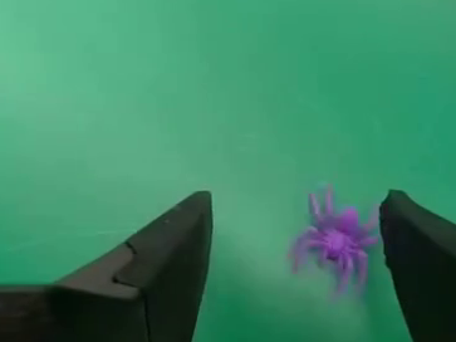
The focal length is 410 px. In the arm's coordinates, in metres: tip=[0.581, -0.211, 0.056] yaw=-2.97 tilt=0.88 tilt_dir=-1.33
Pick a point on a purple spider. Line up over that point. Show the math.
Purple spider: at (336, 240)
Going straight down, the gripper lands at: (299, 229)
Error right in the picture ≈ 0.012 m
Error up in the picture ≈ -0.003 m
Picture right, in the arm's axes = (cos(yaw), sin(yaw)) = (cos(-2.97), sin(-2.97)) = (-0.985, -0.171)
Picture up, in the arm's axes = (-sin(yaw), cos(yaw)) = (0.171, -0.985)
Move = error right × picture right + error up × picture up = 0.012 × (-0.985, -0.171) + (-0.003) × (0.171, -0.985) = (-0.012, 0.001) m
Goal = tip + move = (0.581, -0.211) + (-0.012, 0.001) = (0.569, -0.210) m
Length of the move = √((-0.012)² + 0.001²) = 0.012 m
Lined up already (within 0.02 m)? 0.012 < 0.02, so yes
